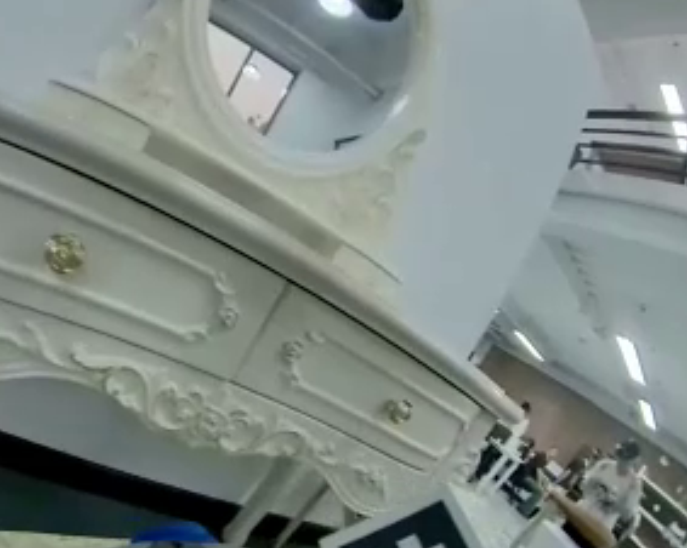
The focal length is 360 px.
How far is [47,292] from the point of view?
230mm

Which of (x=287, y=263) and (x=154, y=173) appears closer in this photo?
(x=154, y=173)

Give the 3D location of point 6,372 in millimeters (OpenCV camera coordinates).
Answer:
(-286, 74, 219)

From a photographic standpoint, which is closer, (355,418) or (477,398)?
(355,418)

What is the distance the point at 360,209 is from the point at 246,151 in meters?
0.274

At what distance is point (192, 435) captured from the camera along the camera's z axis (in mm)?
340

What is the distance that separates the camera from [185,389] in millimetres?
329

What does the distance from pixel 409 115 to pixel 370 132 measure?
10.2cm

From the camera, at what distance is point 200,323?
323 millimetres

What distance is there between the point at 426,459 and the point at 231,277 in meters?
0.376

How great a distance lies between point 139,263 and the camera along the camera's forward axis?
277 millimetres

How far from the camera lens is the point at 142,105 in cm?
57.2

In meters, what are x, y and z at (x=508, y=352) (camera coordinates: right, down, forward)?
(2.874, 1.215, 6.627)

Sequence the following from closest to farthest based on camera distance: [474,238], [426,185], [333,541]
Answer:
[333,541] → [426,185] → [474,238]

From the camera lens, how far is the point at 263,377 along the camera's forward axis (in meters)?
0.376

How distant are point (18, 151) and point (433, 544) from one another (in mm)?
344

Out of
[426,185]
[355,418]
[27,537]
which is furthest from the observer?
[426,185]

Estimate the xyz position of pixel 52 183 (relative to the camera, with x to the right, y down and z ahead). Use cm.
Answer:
(-20.3, -8.2, 21.9)

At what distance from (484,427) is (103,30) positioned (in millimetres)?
921

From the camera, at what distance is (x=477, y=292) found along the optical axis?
1135 mm

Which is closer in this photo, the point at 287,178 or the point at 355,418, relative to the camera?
the point at 355,418

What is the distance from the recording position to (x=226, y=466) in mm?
868

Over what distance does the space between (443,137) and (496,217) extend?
0.969ft
